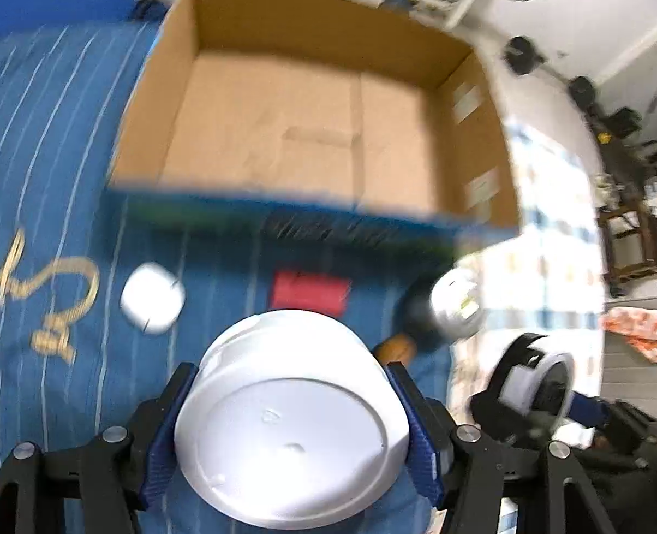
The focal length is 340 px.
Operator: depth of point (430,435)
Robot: approximately 78 millimeters
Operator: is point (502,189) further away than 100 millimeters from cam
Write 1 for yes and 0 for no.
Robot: 1
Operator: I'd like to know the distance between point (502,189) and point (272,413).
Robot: approximately 322 millimeters
